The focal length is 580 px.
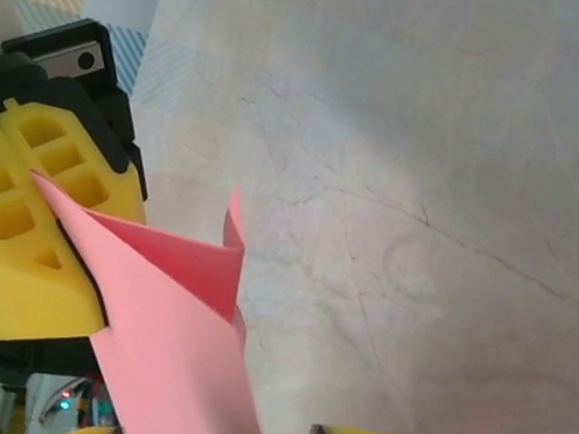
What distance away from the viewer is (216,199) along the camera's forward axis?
0.361 meters

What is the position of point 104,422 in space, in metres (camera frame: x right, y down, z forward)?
(-0.161, 0.180, 0.484)

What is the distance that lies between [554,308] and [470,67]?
0.080 meters

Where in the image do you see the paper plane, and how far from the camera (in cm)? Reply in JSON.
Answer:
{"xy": [175, 360], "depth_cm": 11.2}

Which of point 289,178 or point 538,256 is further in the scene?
point 289,178

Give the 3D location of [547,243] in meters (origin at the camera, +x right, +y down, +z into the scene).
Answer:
(0.063, 0.007, 0.154)

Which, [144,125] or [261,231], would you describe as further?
[144,125]

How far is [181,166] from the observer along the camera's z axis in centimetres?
44.0

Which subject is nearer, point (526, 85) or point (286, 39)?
point (526, 85)

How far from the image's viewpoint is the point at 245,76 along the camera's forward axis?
0.358m

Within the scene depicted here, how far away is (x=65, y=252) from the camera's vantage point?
13.1 centimetres

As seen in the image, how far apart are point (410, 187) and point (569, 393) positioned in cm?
8.3

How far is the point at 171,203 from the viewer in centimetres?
44.6

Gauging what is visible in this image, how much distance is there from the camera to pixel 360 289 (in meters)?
0.216

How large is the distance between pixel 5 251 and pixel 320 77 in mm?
181

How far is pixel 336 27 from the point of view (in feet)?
0.882

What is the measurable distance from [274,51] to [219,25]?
0.113 m

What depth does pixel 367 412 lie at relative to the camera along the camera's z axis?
199 mm
